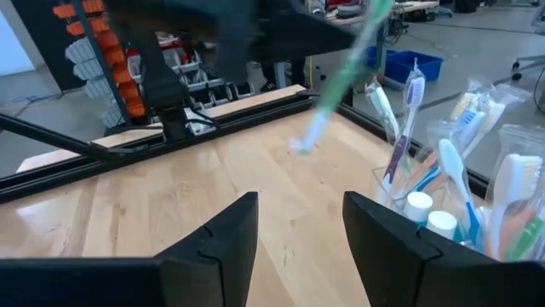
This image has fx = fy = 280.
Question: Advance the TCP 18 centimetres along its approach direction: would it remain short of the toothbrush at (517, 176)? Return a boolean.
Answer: false

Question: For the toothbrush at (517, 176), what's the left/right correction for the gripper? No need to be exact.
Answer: 16 centimetres to the right or so.

